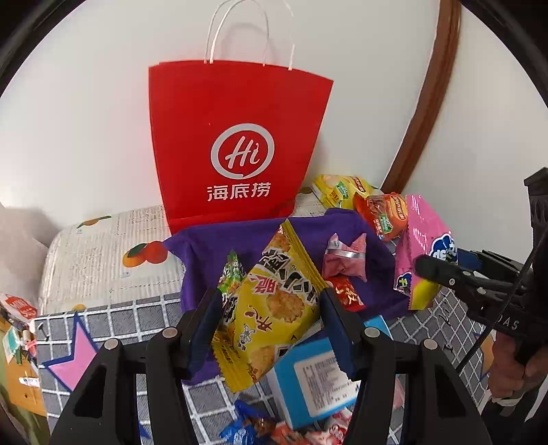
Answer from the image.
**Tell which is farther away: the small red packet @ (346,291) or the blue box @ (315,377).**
I'd go with the small red packet.

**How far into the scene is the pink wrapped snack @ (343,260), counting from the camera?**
The depth is 30.9 cm.

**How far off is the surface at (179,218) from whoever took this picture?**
That's 30.2 cm.

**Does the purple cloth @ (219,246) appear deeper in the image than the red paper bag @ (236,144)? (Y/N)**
Y

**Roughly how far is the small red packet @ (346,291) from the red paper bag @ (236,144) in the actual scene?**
I'd say 25.6 cm.

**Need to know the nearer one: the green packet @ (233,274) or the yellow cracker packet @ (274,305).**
The yellow cracker packet, I think.

